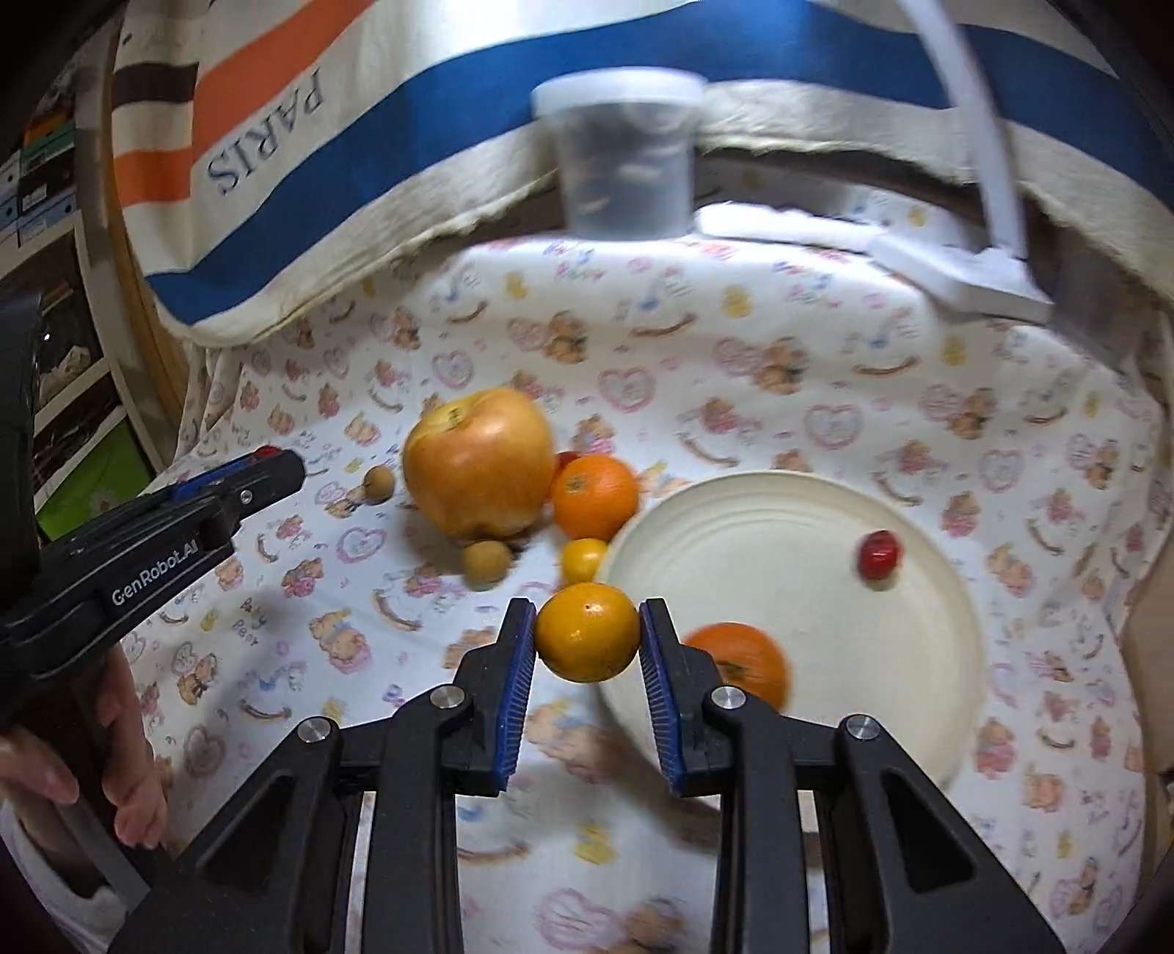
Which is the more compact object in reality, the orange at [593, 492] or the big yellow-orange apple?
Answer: The orange
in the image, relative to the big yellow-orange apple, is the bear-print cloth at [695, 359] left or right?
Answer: Right
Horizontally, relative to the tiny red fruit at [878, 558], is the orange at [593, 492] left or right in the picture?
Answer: Left
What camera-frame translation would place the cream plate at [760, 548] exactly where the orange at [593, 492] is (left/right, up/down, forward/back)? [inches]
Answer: Left: 3.6 in, up: 1.2 in, back: 0.2 in
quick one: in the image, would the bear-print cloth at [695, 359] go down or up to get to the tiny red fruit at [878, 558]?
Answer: Down
